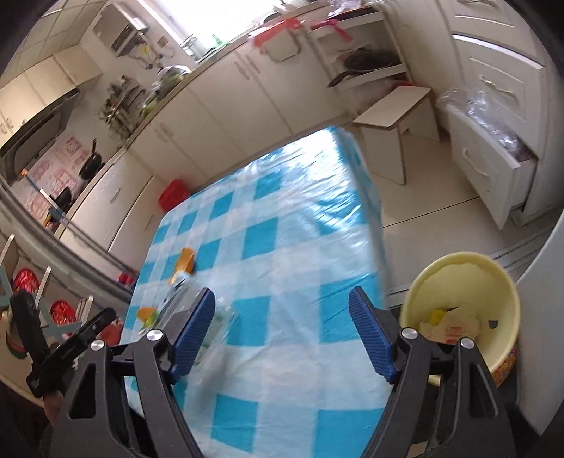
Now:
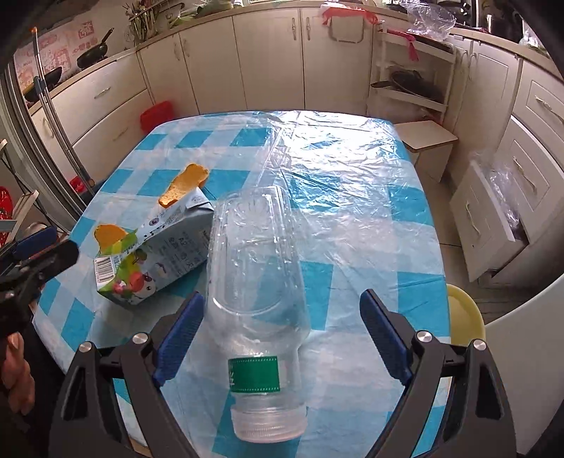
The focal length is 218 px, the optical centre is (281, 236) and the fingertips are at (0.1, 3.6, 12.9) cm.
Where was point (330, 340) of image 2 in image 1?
[270, 352]
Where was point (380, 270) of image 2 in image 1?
[305, 288]
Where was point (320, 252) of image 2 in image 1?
[262, 288]
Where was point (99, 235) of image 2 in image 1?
[140, 315]
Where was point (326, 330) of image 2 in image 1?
[268, 345]
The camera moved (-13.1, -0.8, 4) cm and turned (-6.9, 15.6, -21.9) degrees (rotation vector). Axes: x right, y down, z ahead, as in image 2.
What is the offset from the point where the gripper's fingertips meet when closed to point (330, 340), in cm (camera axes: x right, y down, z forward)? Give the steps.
Match in image 1: (270, 352)
Lens distortion: too large to triangulate
Depth by eye ~ 13.8 cm
Right of the camera ~ 3.4 cm
Down from the camera ~ 7.3 cm
From the fingertips = (right, down, depth) - fingertips = (3.4, 7.3, 13.8) - (0.1, 3.6, 12.9) = (3.3, 3.7, 0.9) cm
Between the fingers? no
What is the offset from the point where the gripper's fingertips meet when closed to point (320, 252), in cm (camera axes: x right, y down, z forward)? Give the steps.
Match in image 1: (262, 288)
Lens distortion: small
Without the rotation = (262, 288) rotated by (6.9, -15.6, 21.9) degrees = (187, 241)
Disparity in x = 187 - 320 = -133 px
Pixels from centre = 187 - 281 = -94 px
Depth = (focal length * move right - pixels from centre * move ahead) / disparity = (218 * (-13.1) - (-94) * 4) / (-133) = (-2855.8 - (-376)) / (-133) = -2479.8 / (-133) = 18.6 cm
Right of the camera = (x - centre x) * depth / focal length = (320 - 281) * 18.6 / 218 = 3.3 cm
Down from the camera = (y - centre y) * depth / focal length = (252 - 236) * 18.6 / 218 = 1.4 cm
From the fingertips = (right, down, depth) - fingertips = (3.3, 1.4, 18.6) - (0.1, 3.6, 12.9) = (3.2, -2.2, 5.7) cm
Between the fingers? no
